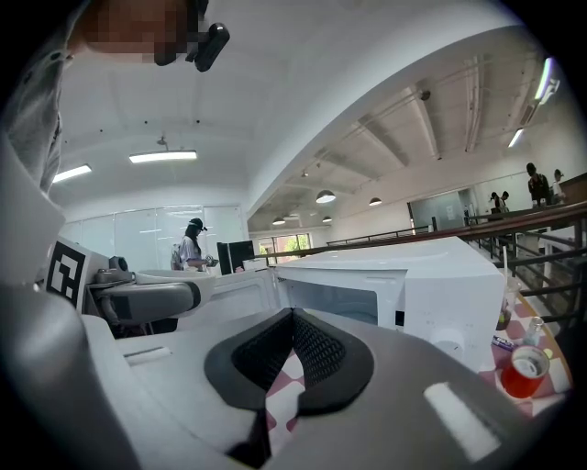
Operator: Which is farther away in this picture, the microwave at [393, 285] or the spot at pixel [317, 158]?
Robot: spot at pixel [317, 158]
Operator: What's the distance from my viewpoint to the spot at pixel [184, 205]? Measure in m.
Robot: 2.73
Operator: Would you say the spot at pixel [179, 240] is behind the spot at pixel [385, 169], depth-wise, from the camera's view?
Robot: No
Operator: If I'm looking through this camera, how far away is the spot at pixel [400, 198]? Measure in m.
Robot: 4.41
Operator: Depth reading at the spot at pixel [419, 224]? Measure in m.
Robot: 4.16
